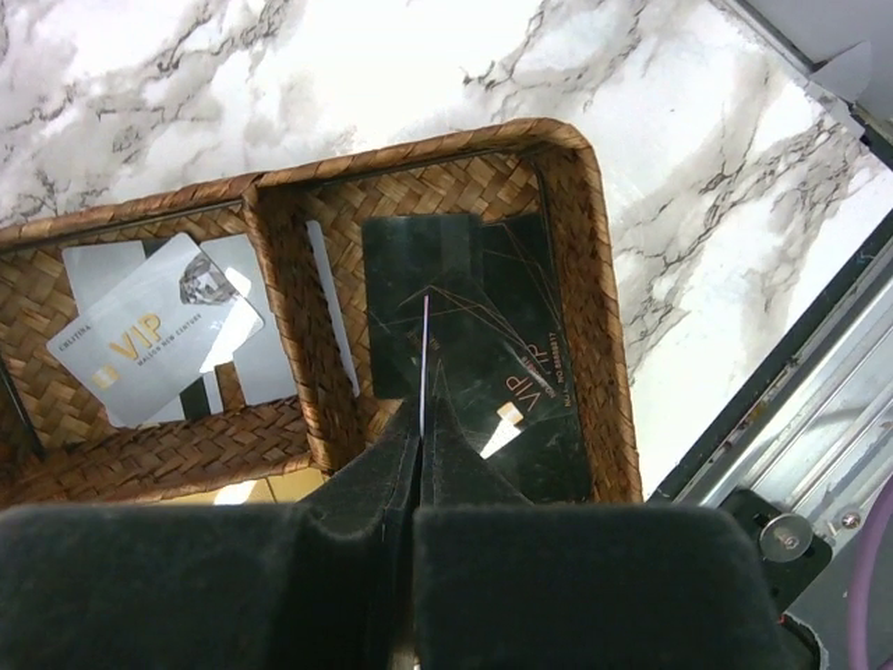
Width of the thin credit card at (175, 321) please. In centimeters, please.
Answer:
I'd estimate 5.3 centimeters.
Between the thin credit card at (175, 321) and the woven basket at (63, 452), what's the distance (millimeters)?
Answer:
They're about 81 millimeters apart.
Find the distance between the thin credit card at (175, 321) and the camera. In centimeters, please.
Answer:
About 24.7 centimeters from the camera.
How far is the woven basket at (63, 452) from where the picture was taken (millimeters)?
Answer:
Approximately 249 millimeters.
